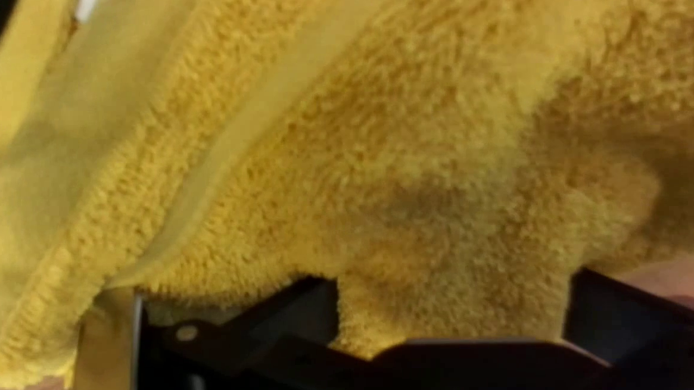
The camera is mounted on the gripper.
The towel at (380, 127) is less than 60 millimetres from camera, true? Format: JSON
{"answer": false}
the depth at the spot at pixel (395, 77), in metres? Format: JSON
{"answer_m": 0.102}
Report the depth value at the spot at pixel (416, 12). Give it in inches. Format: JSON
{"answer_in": 3.8}
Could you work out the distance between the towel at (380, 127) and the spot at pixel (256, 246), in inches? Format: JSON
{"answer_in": 1.9}
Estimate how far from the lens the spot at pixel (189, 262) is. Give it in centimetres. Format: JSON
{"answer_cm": 11.8}
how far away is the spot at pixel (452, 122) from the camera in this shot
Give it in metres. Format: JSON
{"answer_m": 0.108}
